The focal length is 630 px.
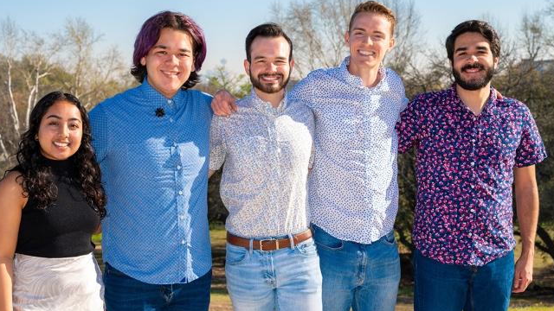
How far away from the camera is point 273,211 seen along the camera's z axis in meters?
4.05

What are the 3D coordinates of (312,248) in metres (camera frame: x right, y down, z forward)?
(0.23, 0.61, 4.17)

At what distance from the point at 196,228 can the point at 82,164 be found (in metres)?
0.81

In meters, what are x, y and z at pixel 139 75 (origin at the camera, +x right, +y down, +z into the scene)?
(-0.93, -0.54, 4.26)

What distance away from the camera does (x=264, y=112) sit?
13.7ft

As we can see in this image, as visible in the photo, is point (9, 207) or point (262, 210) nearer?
point (9, 207)

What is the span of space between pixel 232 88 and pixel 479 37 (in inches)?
1349

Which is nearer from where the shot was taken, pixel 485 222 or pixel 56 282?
pixel 56 282

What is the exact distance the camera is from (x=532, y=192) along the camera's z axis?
4.68 m

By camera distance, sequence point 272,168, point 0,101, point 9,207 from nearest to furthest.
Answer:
point 9,207 < point 272,168 < point 0,101

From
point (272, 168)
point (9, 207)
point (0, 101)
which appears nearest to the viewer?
point (9, 207)

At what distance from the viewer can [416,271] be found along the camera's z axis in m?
4.54

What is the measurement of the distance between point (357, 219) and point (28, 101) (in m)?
36.1

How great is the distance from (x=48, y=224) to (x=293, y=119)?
1.68m

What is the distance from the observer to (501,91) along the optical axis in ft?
68.0

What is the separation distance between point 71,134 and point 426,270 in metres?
2.54

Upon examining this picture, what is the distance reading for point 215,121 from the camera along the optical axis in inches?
168

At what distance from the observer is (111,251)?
3.95 m

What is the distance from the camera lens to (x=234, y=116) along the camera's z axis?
4.21m

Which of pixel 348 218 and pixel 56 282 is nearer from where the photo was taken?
pixel 56 282

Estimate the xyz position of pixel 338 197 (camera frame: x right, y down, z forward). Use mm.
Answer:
(417, 287, 4314)

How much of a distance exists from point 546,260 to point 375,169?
2389 centimetres

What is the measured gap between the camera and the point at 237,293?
4.06 meters
